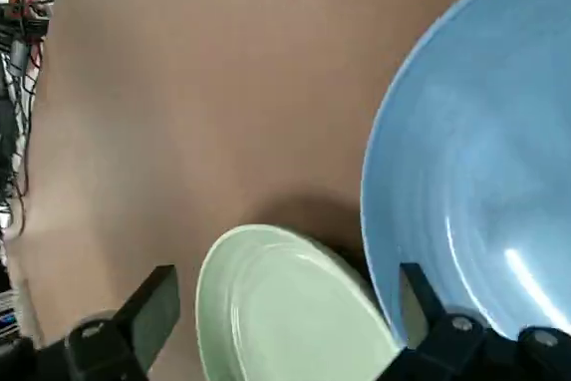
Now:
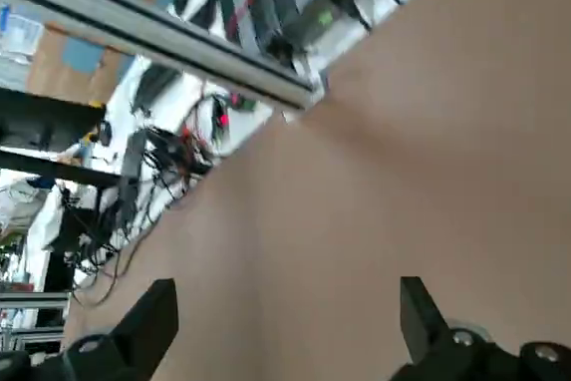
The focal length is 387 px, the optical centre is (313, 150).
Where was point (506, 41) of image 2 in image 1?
out of view
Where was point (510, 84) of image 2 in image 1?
out of view
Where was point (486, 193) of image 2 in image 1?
out of view
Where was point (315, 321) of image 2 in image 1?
[163, 86]
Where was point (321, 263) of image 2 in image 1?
[151, 23]
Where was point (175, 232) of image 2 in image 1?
[47, 112]
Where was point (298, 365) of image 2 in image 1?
[162, 140]
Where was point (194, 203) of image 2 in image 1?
[49, 69]
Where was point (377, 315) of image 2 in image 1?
[205, 28]
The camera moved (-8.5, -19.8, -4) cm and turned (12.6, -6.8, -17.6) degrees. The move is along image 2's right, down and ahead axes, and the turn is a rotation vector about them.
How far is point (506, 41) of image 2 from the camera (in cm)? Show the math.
Match in image 1: out of view, so can't triangulate
Depth ≈ 34.1 cm
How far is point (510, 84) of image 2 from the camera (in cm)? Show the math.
Match in image 1: out of view, so can't triangulate
Depth ≈ 32.8 cm
